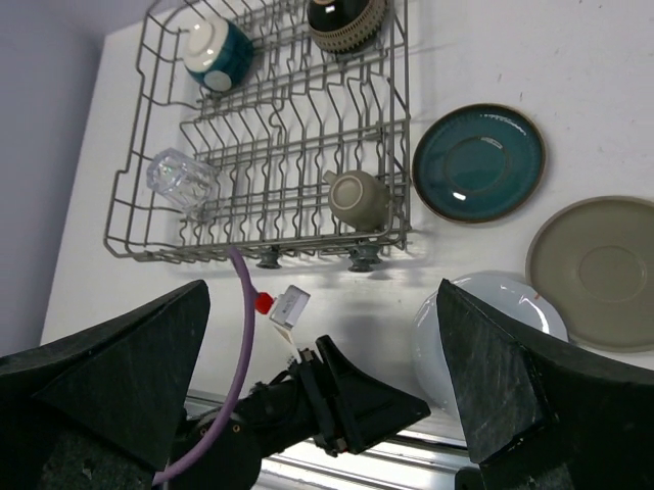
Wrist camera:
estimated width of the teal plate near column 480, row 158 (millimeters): 139
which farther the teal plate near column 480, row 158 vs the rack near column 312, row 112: rack
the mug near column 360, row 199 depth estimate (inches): 17.3
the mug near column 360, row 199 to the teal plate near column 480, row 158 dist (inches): 5.7
